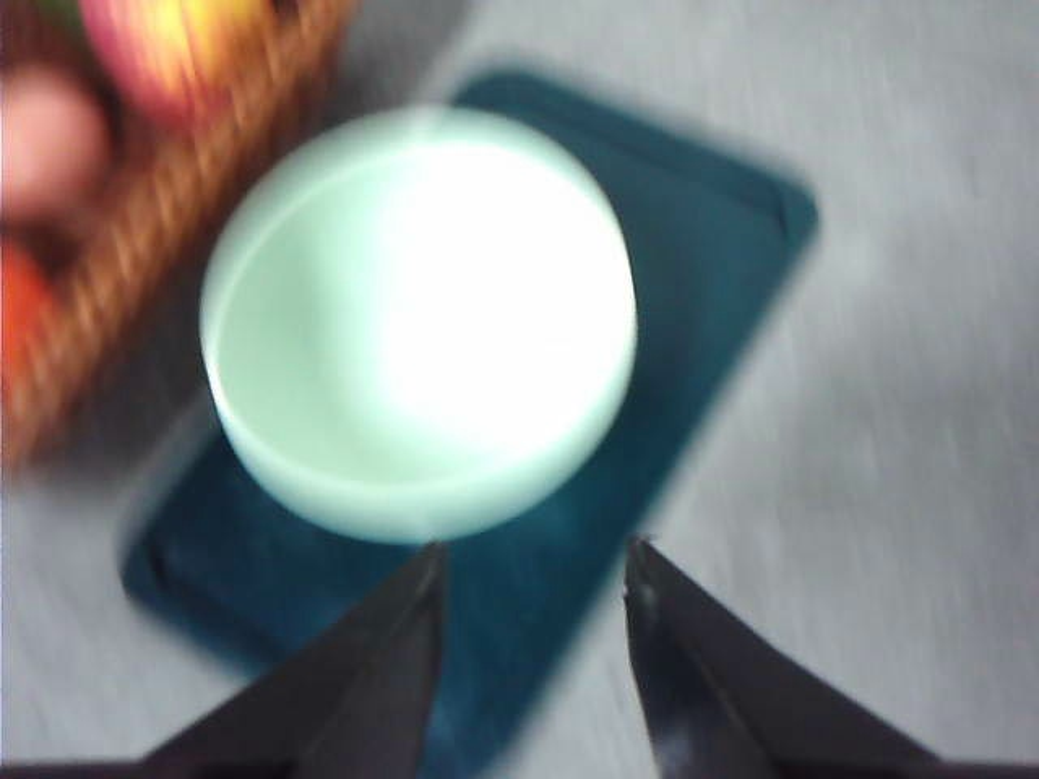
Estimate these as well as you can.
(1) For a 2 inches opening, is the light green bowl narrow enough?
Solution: No
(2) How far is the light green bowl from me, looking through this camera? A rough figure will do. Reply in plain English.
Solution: The estimated depth of the light green bowl from the camera is 10 inches.
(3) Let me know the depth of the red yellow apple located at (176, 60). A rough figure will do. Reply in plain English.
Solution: The red yellow apple located at (176, 60) is at a depth of 10 inches.
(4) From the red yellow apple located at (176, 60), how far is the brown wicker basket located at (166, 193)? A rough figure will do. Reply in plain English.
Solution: Measured point to point, the red yellow apple located at (176, 60) and the brown wicker basket located at (166, 193) are 3 inches apart.
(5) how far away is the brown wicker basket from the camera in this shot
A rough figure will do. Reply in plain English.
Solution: The distance from the camera to the brown wicker basket comes out to 9 inches.
